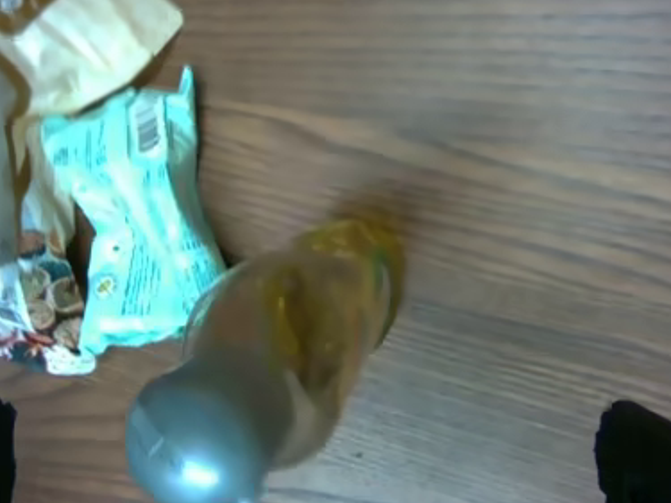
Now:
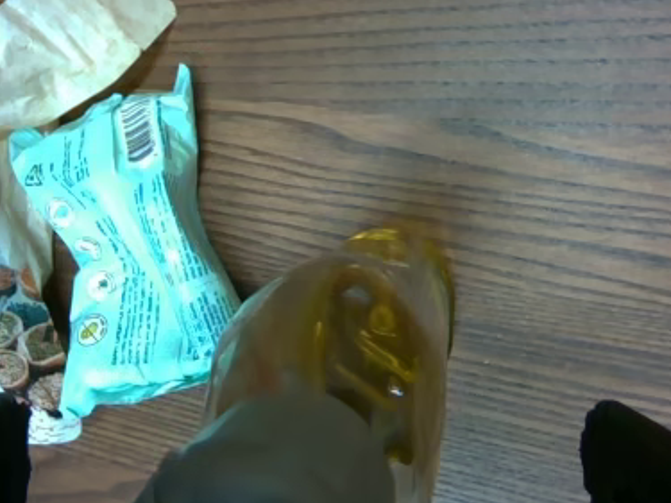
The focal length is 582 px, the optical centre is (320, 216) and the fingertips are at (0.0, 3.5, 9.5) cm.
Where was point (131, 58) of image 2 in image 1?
[143, 61]
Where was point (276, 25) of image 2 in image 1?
[267, 38]
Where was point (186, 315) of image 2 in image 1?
[182, 279]
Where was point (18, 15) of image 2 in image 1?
[50, 26]
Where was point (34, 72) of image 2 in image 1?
[63, 72]
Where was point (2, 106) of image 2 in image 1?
[36, 99]
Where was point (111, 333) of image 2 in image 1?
[121, 290]
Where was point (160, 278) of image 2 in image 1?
[161, 247]
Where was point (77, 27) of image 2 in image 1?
[98, 35]
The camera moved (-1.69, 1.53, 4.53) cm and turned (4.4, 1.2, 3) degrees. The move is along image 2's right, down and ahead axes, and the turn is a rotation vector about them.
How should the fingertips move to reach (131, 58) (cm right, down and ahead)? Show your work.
Match in image 1: (143, 61)
Lens distortion: small
With the camera's turn undone = (143, 61) rotated by (-4.4, -1.2, -3) degrees = (126, 117)
Disparity in y = 117 - 58 = 59 px
Pixels from centre = 117 - 216 = -99 px
Depth = (focal length × move down - pixels from centre × move ahead) / disparity = (582 × 1.53 - (-99) × 4.53) / 59 = (890.46 - (-448.47)) / 59 = 1338.93 / 59 = 22.7 cm
Right of the camera = (x - centre x) × depth / focal length = (131 - 320) × 22.7 / 582 = -7.4 cm
Down from the camera = (y - centre y) × depth / focal length = (58 - 216) × 22.7 / 582 = -6.2 cm
Offset = (right, down, depth) - fingertips = (-7.4, -6.2, 22.7) - (0.0, 3.5, 9.5) = (-7.4, -9.7, 13.2) cm
Would the fingertips close on that exact spot? no
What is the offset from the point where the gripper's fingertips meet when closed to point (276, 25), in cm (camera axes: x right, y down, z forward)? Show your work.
Match in image 1: (267, 38)
Lens distortion: small
With the camera's turn undone = (267, 38) rotated by (-4.4, -1.2, -3) degrees = (248, 89)
Disparity in y = 89 - 25 = 64 px
Pixels from centre = 89 - 216 = -127 px
Depth = (focal length × move down - pixels from centre × move ahead) / disparity = (582 × 1.53 - (-127) × 4.53) / 64 = (890.46 - (-575.31)) / 64 = 1465.77 / 64 = 22.9 cm
Right of the camera = (x - centre x) × depth / focal length = (276 - 320) × 22.9 / 582 = -1.7 cm
Down from the camera = (y - centre y) × depth / focal length = (25 - 216) × 22.9 / 582 = -7.5 cm
Offset = (right, down, depth) - fingertips = (-1.7, -7.5, 22.9) - (0.0, 3.5, 9.5) = (-1.7, -11.0, 13.4) cm
Would the fingertips close on that exact spot? no
